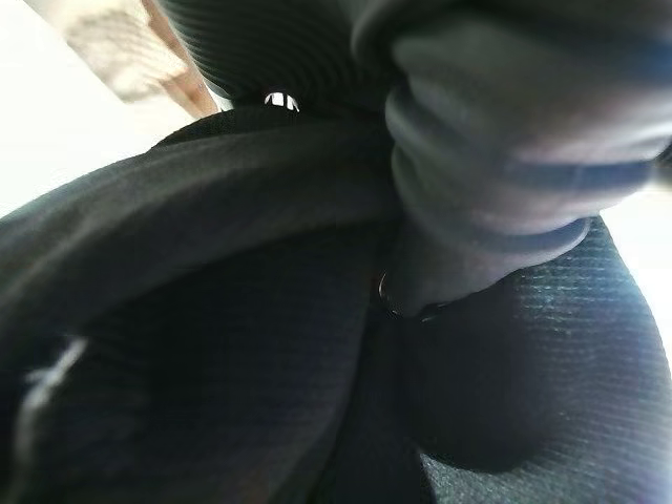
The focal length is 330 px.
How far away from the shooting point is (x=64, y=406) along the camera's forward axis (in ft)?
0.215

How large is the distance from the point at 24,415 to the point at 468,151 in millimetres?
99

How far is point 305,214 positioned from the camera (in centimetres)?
7.0

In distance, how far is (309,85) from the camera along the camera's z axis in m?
0.076

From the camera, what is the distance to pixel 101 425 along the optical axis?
65 millimetres

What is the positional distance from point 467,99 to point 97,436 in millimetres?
93

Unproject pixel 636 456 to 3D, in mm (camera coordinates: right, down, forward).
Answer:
(65, 41, 73)

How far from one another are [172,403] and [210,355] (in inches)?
0.50

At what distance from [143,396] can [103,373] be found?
10mm

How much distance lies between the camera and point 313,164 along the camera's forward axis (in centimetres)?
7.3

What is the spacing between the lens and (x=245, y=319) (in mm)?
67

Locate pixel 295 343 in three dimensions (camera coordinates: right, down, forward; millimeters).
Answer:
(-10, 15, 68)

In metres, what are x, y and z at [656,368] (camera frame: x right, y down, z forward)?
(0.069, 0.021, 0.073)

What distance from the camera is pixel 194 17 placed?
0.074m

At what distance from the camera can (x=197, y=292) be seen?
0.071 m

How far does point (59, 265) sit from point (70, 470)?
3.9 cm

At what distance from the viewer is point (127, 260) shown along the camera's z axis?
0.218 feet

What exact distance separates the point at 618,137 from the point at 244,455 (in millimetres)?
89
